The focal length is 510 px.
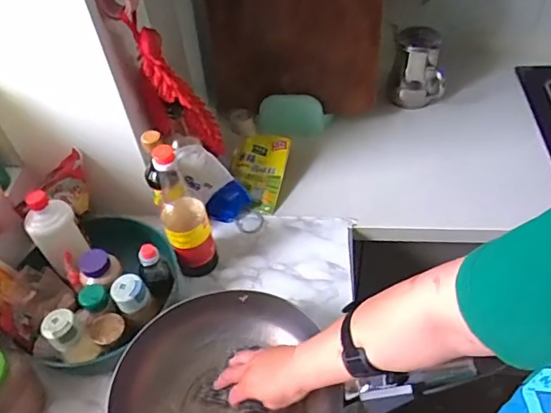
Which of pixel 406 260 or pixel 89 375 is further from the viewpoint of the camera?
pixel 406 260

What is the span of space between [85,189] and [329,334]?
23.00 inches

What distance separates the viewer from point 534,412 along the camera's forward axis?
1.049ft

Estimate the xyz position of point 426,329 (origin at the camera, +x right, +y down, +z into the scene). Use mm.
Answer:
(147, 121, 495)

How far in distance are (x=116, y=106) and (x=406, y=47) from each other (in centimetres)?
64.0

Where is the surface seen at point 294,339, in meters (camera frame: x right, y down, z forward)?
(0.030, 0.207, 0.789)

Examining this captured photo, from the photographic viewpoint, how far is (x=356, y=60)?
1226mm

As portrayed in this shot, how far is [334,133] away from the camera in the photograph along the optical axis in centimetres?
120.6

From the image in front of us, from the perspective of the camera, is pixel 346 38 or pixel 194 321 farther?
pixel 346 38

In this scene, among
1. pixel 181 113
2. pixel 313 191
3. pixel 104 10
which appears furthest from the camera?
pixel 313 191

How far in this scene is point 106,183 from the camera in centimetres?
96.7

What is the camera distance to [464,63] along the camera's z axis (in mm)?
1194

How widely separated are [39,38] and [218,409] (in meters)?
0.63

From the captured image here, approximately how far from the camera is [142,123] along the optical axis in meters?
0.90

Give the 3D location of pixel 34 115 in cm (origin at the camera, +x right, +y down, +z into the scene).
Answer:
(-42.0, -15.9, 88.5)

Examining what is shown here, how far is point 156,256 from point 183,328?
11.9cm

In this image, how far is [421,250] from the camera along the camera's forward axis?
3.369 feet

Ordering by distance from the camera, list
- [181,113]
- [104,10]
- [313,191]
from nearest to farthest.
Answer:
[104,10] < [181,113] < [313,191]

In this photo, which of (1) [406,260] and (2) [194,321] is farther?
(1) [406,260]

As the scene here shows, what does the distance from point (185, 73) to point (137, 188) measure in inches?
13.03

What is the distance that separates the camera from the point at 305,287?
90.8cm

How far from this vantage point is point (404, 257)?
1.04 m

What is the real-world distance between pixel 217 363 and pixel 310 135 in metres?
0.61
